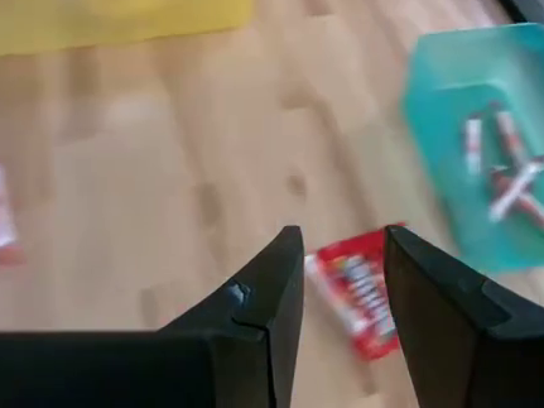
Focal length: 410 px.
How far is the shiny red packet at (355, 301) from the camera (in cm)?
27.6
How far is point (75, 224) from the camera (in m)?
0.28
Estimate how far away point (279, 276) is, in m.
0.08
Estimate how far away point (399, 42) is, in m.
0.40
